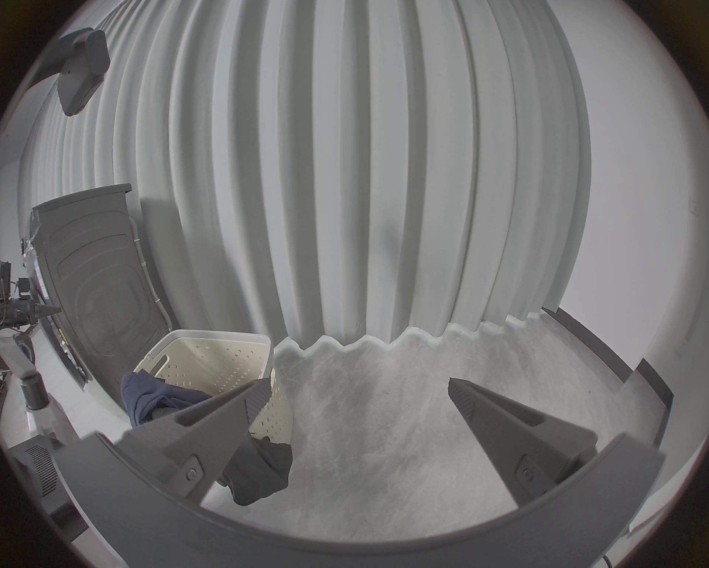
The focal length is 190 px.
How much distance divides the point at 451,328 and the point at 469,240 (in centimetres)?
48.6

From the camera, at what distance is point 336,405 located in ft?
2.057

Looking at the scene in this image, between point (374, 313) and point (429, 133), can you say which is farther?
point (374, 313)

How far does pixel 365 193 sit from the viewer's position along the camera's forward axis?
2.132 feet

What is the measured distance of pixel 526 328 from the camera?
0.926 meters

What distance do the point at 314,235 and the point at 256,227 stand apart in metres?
0.219

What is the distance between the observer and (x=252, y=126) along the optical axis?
1.640ft

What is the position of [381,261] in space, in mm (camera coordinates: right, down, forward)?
(105, -89, 748)

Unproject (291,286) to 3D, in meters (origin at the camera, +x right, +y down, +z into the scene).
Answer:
(-0.237, 0.009, 0.706)

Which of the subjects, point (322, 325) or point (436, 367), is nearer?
point (436, 367)

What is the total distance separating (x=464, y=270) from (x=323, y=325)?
2.349ft

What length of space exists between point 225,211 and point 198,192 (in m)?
0.137

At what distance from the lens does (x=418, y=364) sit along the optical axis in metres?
0.792

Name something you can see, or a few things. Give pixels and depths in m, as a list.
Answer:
- basket (215, 354): 0.485 m

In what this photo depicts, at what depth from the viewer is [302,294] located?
29.30 inches

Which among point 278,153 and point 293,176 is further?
point 293,176

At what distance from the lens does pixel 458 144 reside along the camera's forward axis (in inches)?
21.53

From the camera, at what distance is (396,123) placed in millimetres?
513
